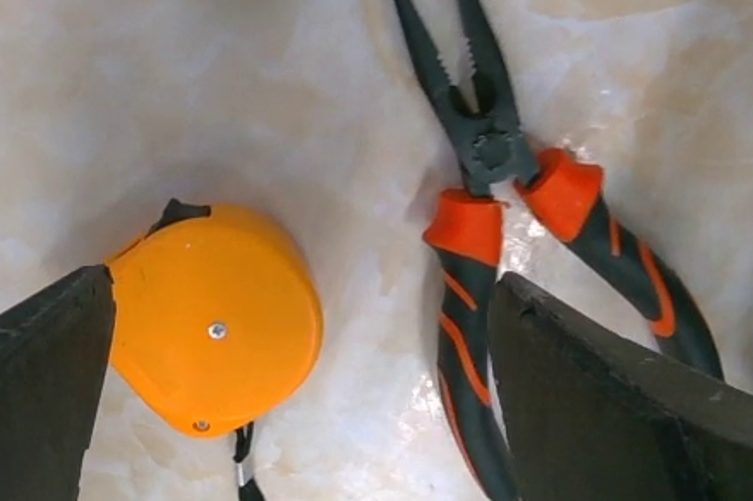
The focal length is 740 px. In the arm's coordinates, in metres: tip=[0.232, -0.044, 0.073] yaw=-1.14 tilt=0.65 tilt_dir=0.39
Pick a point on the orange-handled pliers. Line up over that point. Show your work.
Orange-handled pliers: at (556, 182)
Spot straight below the gripper: (287, 226)
Gap right in the picture: about 0.069 m
Gap up in the picture: about 0.014 m
Picture right, in the arm's axes = (cos(yaw), sin(yaw)) = (cos(-1.14), sin(-1.14)) = (0.418, -0.909)
Picture up, in the arm's axes = (-sin(yaw), cos(yaw)) = (0.909, 0.418)
Move = gap right * picture right + gap up * picture up = 0.069 * (0.418, -0.909) + 0.014 * (0.909, 0.418) = (0.042, -0.057) m
Target = tip + move = (0.232, -0.044) + (0.042, -0.057) = (0.274, -0.101) m
Distance to move = sqrt(0.042^2 + (-0.057)^2) = 0.071 m
Lined up already (within 0.02 m)? 0.071 >= 0.02, so no
